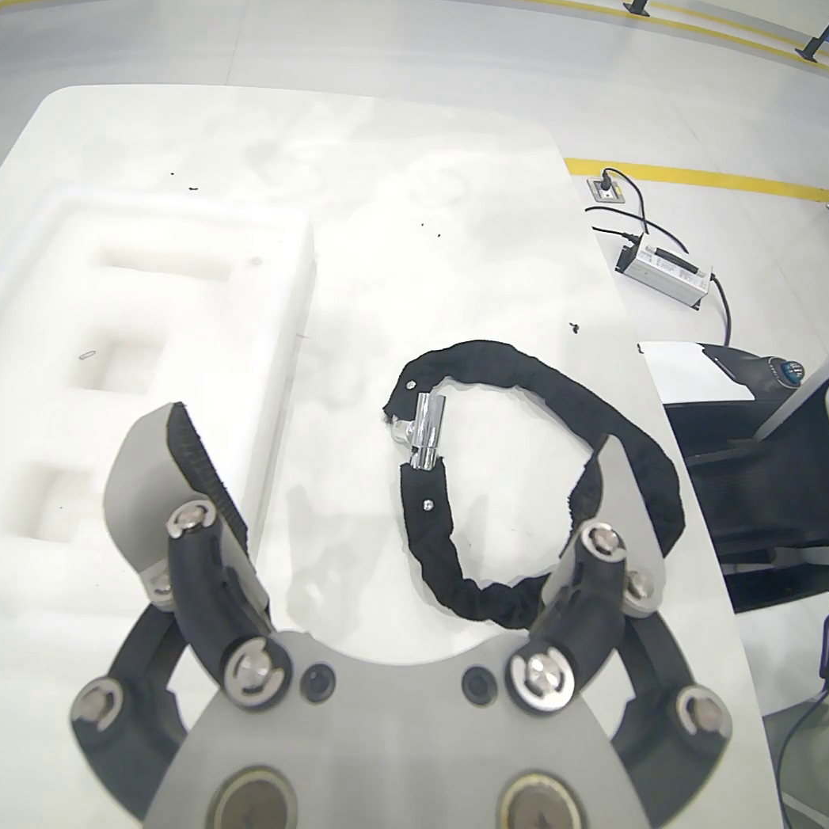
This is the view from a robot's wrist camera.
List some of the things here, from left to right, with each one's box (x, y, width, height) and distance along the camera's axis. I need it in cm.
1. floor power socket: [588, 177, 37, 27]; 135.9 cm
2. silver power adapter: [615, 234, 97, 75]; 112.4 cm

